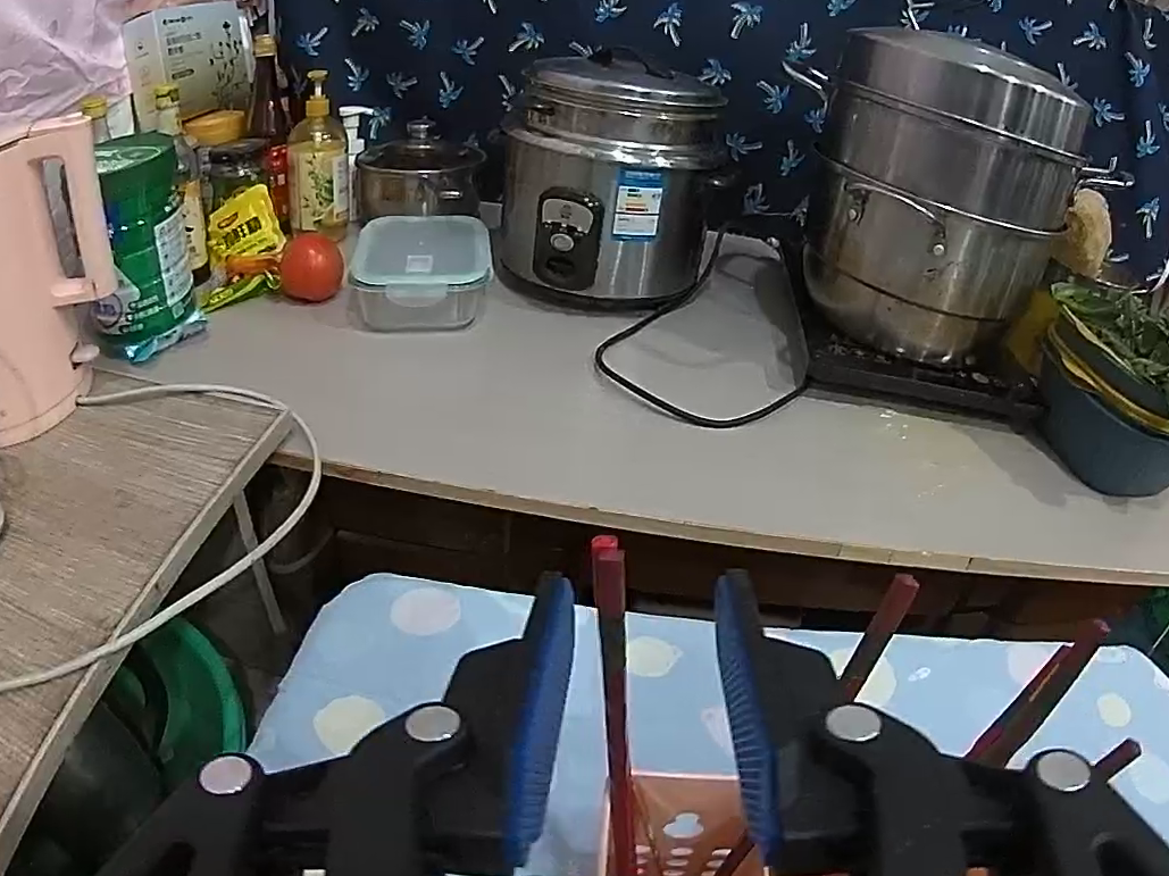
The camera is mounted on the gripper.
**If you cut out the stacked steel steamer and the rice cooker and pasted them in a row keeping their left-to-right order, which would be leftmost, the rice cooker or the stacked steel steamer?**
The rice cooker.

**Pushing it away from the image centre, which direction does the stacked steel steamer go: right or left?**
Right.

